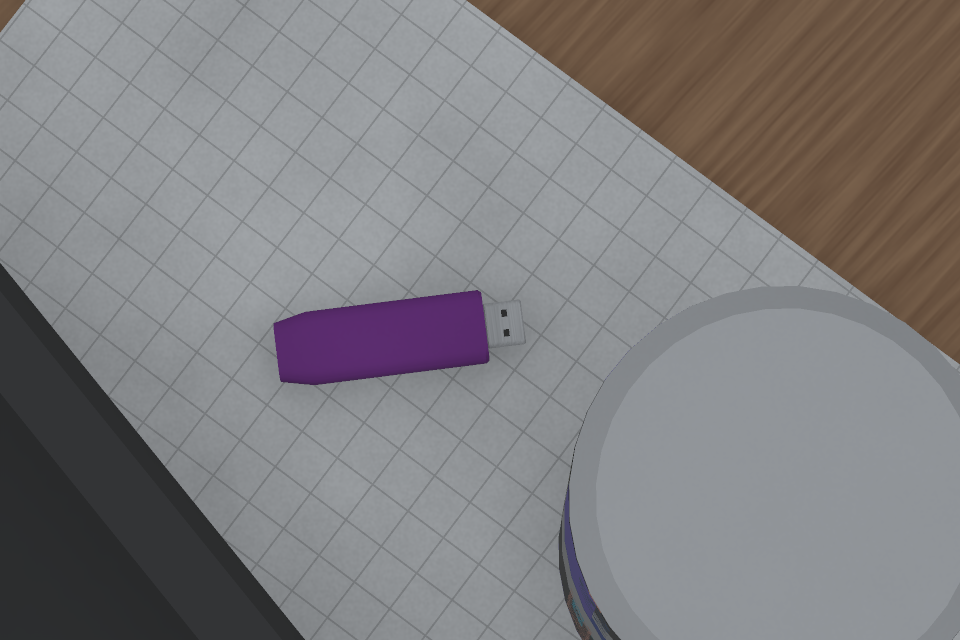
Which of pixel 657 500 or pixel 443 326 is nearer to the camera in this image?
pixel 657 500

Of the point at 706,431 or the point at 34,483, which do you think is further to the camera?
the point at 34,483

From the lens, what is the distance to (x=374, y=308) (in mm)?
711

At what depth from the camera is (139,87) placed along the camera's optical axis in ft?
2.377

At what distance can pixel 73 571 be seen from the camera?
71.0 cm

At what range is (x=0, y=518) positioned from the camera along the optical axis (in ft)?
2.334

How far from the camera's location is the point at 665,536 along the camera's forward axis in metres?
0.591

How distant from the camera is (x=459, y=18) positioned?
72.6 cm

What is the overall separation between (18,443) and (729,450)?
0.172m

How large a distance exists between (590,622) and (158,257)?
0.127 meters

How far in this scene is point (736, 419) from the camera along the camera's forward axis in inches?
23.36

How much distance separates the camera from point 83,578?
71.0 centimetres

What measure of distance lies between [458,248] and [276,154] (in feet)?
0.125

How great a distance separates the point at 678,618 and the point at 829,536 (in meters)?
0.026

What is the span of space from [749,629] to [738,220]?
5.78 inches

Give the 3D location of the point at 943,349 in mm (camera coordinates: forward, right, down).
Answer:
(719, 85, 5)

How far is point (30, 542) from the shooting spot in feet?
2.332

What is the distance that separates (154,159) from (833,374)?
0.577ft

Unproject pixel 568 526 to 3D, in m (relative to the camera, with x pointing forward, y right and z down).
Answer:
(0.604, 0.014, 0.032)

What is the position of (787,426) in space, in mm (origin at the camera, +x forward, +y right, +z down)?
(593, 47, 16)

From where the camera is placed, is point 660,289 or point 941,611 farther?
point 660,289
